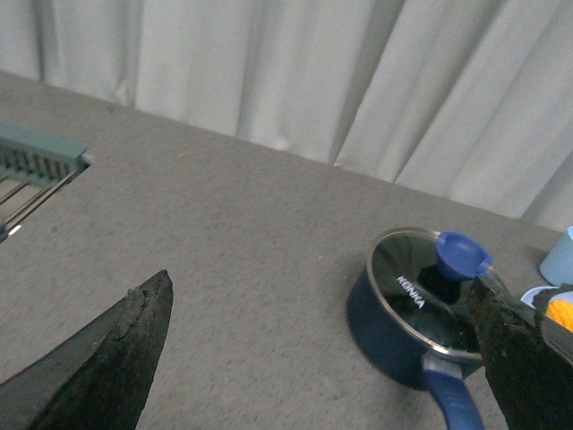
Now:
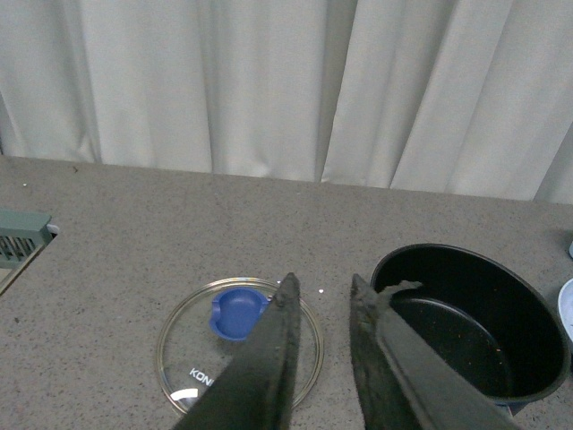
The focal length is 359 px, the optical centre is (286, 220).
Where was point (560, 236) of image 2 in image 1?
[535, 254]
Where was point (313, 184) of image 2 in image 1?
[326, 166]
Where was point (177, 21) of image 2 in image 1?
out of view
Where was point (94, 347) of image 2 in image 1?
[120, 264]
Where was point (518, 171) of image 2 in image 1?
[512, 190]
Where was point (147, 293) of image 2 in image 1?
[168, 229]
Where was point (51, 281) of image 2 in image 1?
[84, 203]
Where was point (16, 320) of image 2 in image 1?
[53, 229]
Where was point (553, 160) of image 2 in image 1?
[544, 187]
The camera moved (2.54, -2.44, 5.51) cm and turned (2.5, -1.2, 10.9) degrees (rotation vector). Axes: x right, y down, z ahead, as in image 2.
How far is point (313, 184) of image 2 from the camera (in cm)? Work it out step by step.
Same point in image 1: (326, 166)
Lens distortion: small
With the camera's turn undone = (326, 166) rotated by (-2.5, 1.2, -10.9) degrees = (324, 174)
Parallax in x = 324 - 313 = 11 px
Pixels from centre = 324 - 286 = 38 px
Depth = (focal length × move right - pixels from centre × move ahead) / parallax = (359 × 2.54 - 38 × 5.51) / 11 = (911.86 - 209.38) / 11 = 702.48 / 11 = 63.9 cm
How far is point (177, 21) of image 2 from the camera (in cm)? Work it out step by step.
Same point in image 1: out of view, so can't triangulate
Depth by eye ≈ 49.9 cm
